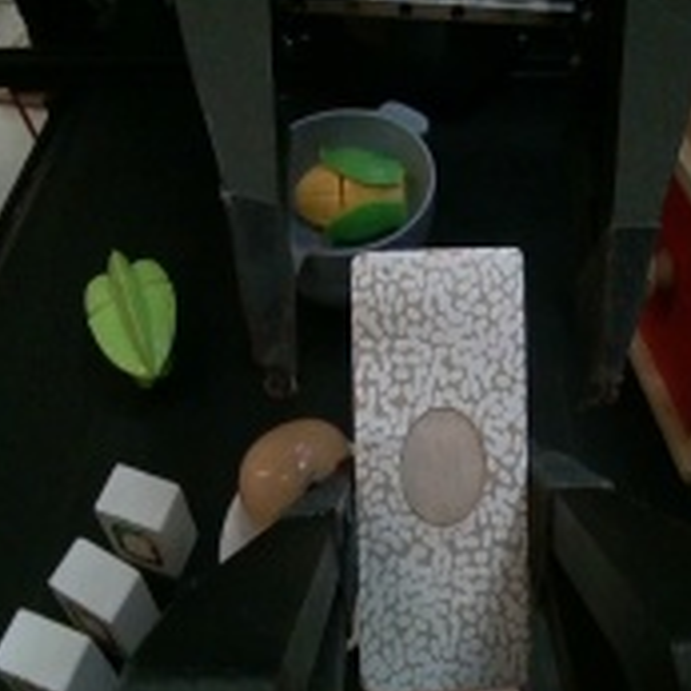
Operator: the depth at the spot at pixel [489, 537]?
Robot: I'd say 12.4 cm.
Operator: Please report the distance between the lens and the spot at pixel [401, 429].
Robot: Approximately 12.7 cm.
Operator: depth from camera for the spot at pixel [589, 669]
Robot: Roughly 10.5 cm from the viewpoint.
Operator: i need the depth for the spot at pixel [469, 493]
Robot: 12.5 cm, roughly.
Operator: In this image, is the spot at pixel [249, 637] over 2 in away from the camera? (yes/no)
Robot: yes
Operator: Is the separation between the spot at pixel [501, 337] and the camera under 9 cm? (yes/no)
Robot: no
